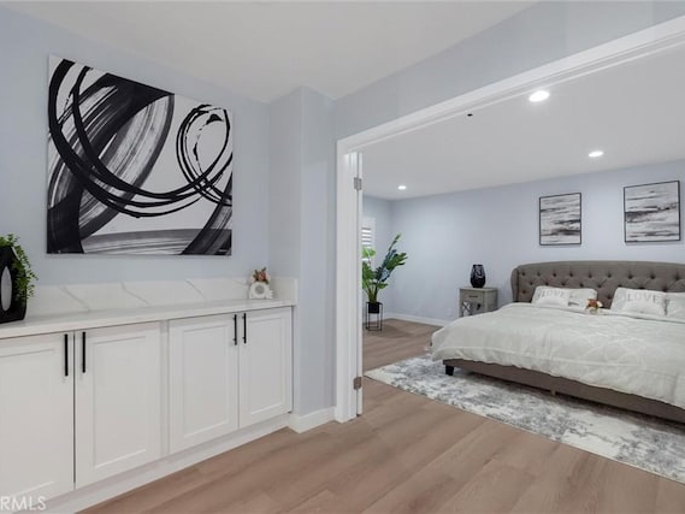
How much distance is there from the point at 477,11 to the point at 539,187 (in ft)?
14.2

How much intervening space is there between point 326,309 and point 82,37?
7.48 ft

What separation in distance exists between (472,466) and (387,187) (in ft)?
14.9

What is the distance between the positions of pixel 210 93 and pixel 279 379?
211cm

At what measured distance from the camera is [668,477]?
6.66 ft

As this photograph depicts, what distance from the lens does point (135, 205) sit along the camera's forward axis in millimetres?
2110

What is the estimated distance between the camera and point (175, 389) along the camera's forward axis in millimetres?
1930

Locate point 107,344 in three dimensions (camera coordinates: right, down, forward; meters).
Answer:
(-1.18, 0.44, 1.69)

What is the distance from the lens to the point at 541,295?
4947 millimetres

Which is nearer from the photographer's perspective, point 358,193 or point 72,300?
point 72,300

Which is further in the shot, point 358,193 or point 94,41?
point 358,193

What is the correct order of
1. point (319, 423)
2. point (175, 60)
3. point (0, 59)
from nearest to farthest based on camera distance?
point (0, 59) → point (175, 60) → point (319, 423)

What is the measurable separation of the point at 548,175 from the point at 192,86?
16.1 feet

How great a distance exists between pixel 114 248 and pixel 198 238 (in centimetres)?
50

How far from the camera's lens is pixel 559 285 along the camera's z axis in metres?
5.13

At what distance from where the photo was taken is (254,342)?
2.31m

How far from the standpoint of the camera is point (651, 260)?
4.57 m

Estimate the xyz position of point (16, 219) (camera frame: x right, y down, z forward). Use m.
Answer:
(-1.69, -0.19, 1.73)

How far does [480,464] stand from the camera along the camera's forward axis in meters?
2.13

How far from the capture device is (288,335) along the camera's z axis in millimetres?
2509

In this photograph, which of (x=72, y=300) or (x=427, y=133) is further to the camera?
(x=427, y=133)

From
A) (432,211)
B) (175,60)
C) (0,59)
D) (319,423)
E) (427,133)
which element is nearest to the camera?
(0,59)

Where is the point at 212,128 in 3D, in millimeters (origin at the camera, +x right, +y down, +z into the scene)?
(-934, -921, 2453)
